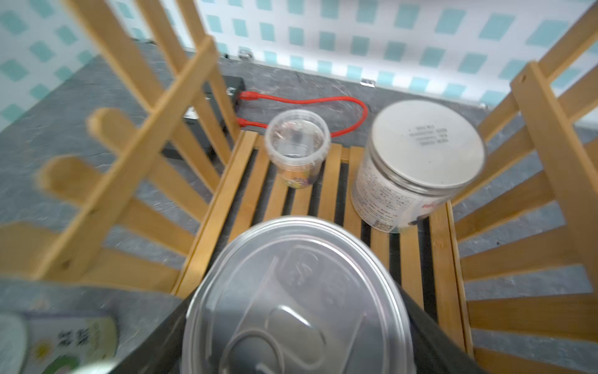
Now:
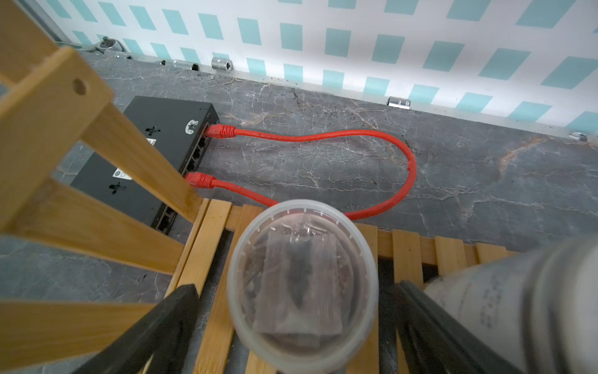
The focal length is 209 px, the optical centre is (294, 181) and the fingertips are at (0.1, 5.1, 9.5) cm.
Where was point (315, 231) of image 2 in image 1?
[305, 125]
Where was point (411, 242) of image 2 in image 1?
[360, 152]
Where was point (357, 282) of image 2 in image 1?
[322, 139]
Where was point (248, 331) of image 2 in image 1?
[276, 151]
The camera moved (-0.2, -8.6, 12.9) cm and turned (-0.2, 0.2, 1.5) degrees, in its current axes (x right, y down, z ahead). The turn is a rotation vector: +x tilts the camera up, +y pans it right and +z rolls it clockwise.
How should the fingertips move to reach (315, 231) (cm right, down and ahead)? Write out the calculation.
In image 1: (305, 125)
Lens distortion: small, but non-square pixels can throw off triangulation
Estimated depth ≈ 10.9 cm
Right of the camera ≈ 1.1 cm
Down from the camera ≈ 2.4 cm
Offset = (right, down, depth) - fingertips = (1.1, 2.4, 10.9) - (0.1, 5.1, 9.5) = (1.0, -2.7, 1.4) cm
Between the fingers? no
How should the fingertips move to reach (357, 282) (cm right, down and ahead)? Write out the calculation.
In image 1: (322, 139)
Lens distortion: small, but non-square pixels can throw off triangulation
Estimated depth ≈ 9.7 cm
Right of the camera ≈ 2.9 cm
Down from the camera ≈ 4.4 cm
Offset = (right, down, depth) - fingertips = (2.9, 4.4, 9.7) - (0.1, 5.1, 9.5) = (2.8, -0.7, 0.2) cm
Between the fingers? maybe
